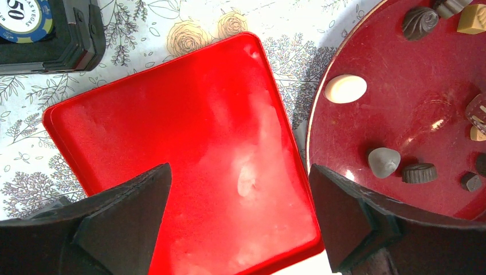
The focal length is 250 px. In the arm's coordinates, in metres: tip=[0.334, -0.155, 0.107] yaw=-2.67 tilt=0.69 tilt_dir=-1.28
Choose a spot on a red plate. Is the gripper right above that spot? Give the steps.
Red plate: pixel (422, 74)
Going straight down, the gripper lands at: (227, 140)
Offset right in the image ≈ 0.200 m
Offset up in the image ≈ 0.064 m
Image right, in the arm's axes = (cos(yaw), sin(yaw)) = (cos(-2.67), sin(-2.67)) = (-0.891, -0.454)
Image up, in the arm's axes = (-sin(yaw), cos(yaw)) = (0.454, -0.891)
Move = offset right × image right + offset up × image up = 0.200 × (-0.891, -0.454) + 0.064 × (0.454, -0.891) = (-0.149, -0.148) m
Goal = tip + move = (0.334, -0.155) + (-0.149, -0.148) = (0.185, -0.303) m
Distance to move = √((-0.149)² + (-0.148)²) = 0.210 m
Lined up (within 0.02 m)? 0.210 ≥ 0.02, so no
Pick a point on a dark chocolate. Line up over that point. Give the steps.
Dark chocolate: pixel (420, 20)
Going straight down, the gripper lands at: (227, 140)
Offset right in the image ≈ 0.174 m
Offset up in the image ≈ 0.111 m
Image right, in the arm's axes = (cos(yaw), sin(yaw)) = (cos(-2.67), sin(-2.67)) = (-0.891, -0.454)
Image up, in the arm's axes = (-sin(yaw), cos(yaw)) = (0.454, -0.891)
Move = offset right × image right + offset up × image up = 0.174 × (-0.891, -0.454) + 0.111 × (0.454, -0.891) = (-0.105, -0.178) m
Goal = tip + move = (0.334, -0.155) + (-0.105, -0.178) = (0.229, -0.333) m
Distance to move = √((-0.105)² + (-0.178)²) = 0.207 m
Lined up before moving (within 0.02 m)? 0.207 ≥ 0.02, so no
